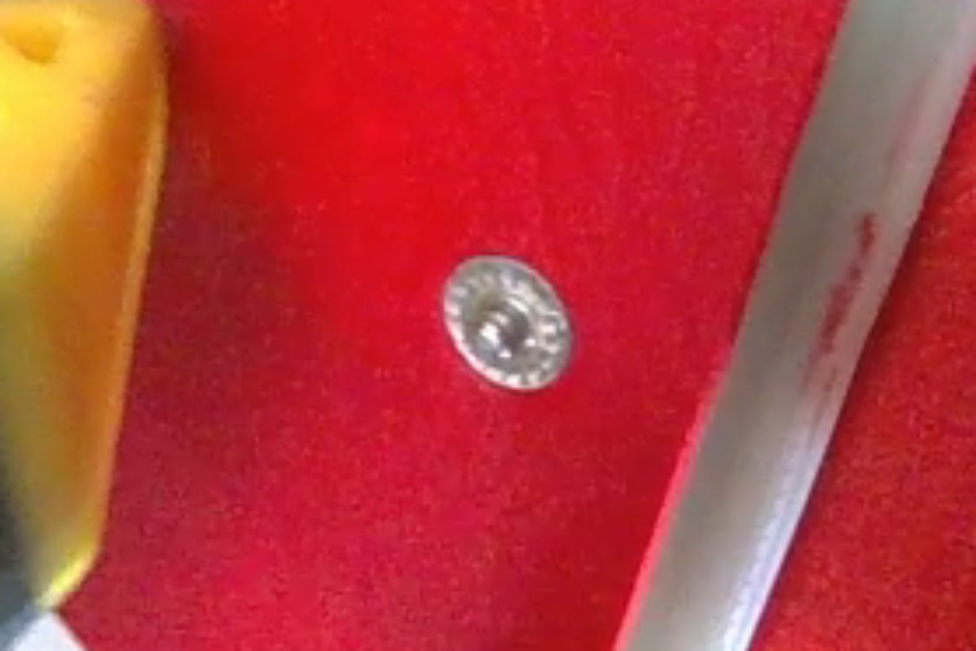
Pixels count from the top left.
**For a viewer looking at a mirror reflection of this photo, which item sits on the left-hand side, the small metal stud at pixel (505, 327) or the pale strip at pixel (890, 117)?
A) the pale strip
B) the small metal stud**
A

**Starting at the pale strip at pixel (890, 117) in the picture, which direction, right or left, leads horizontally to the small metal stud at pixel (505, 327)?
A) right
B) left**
B

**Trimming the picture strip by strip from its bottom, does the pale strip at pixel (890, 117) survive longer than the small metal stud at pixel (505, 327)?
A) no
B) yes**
B

